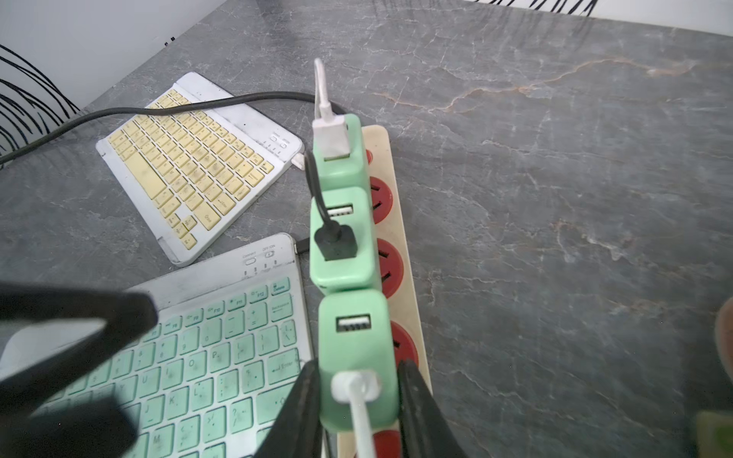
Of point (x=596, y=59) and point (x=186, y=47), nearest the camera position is point (x=596, y=59).
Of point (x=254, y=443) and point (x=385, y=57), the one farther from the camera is point (x=385, y=57).
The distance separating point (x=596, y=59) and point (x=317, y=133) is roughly 27.3 cm.
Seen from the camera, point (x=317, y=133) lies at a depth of 11.0 cm.
